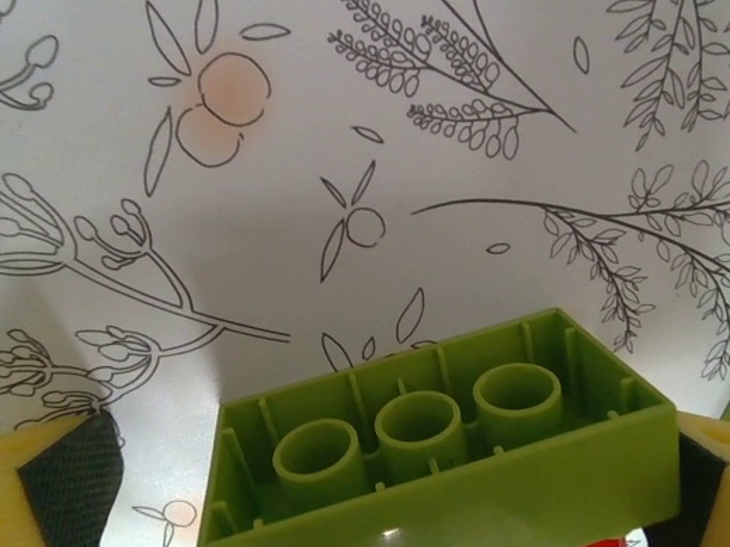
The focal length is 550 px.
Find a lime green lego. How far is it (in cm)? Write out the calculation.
Location: (320, 483)
Edge pixels: (200, 535), (668, 401)
Size in pixels = sqrt((668 - 200)^2 + (535 - 401)^2) = 487 px
Physical size: about 6.4 cm
Depth = focal length * physical size / size in pixels = 550 * 6.4 / 487 = 7.2 cm
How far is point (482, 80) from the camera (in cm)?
8.6
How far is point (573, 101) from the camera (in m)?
0.089
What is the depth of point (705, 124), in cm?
9.4
